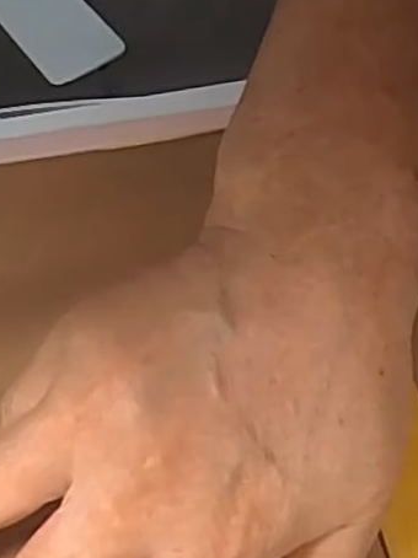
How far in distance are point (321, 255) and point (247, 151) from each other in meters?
0.037

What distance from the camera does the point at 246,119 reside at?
0.226 metres

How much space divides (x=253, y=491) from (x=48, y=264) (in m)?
0.110

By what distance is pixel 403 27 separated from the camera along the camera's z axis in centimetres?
22.3

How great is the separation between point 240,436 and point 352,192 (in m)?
0.069

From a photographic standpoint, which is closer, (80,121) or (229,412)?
(229,412)

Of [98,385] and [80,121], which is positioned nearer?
[98,385]

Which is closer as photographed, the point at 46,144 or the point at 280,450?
the point at 280,450

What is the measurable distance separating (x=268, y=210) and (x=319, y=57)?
0.051m

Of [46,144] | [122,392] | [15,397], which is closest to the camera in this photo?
[122,392]

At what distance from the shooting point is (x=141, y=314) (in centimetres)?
20.1

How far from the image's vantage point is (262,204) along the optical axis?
21.0 centimetres

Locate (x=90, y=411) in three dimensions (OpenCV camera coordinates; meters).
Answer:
(-0.028, 0.031, 0.191)

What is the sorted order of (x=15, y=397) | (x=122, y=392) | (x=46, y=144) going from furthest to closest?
(x=46, y=144) → (x=15, y=397) → (x=122, y=392)

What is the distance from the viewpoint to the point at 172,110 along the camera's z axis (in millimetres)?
301

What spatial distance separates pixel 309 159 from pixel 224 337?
5.3 centimetres

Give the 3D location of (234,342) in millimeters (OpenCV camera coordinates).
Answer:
(6, 15, 200)

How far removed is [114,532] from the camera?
7.62 inches

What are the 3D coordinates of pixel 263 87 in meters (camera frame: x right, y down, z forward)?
(0.016, -0.057, 0.228)

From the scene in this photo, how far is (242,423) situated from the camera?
19.5 cm

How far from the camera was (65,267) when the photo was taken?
26.3 cm

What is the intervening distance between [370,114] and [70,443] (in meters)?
0.117

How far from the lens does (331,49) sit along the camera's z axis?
0.224m
